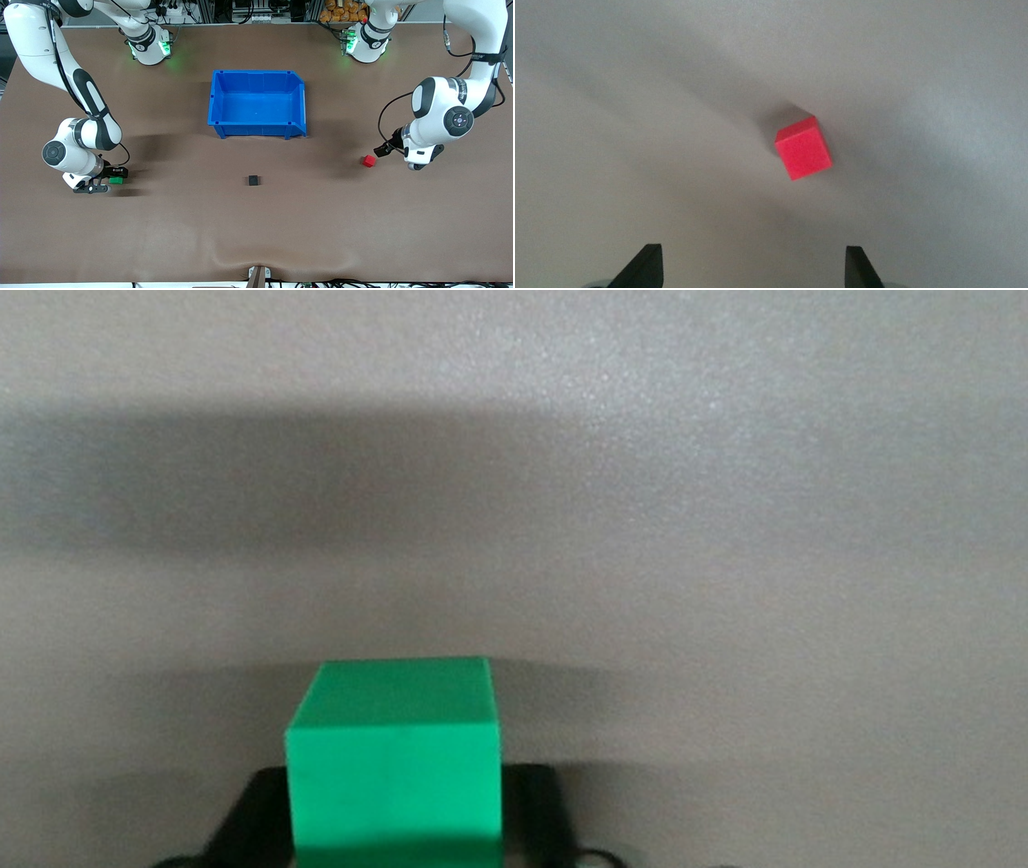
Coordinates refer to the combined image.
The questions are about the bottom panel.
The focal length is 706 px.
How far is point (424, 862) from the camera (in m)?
0.12
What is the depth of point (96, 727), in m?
0.14
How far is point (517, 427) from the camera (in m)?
0.14
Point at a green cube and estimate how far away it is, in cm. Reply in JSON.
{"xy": [394, 807], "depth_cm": 11.5}
